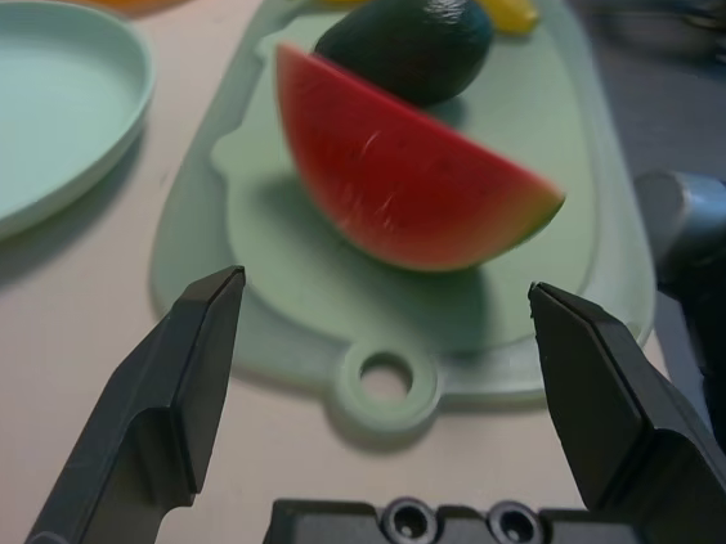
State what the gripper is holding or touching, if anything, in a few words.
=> Nothing; the jaws are open and empty.
Nearer to camera: the cutting mat at pixel (576, 135), or the watermelon wedge at pixel (404, 175)?
=> the watermelon wedge
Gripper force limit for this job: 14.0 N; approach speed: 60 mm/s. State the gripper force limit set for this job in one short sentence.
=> The gripper force limit is 14.0 N.
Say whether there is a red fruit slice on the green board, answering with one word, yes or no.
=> Yes
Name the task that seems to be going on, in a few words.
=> Picking up the watermelon wedge
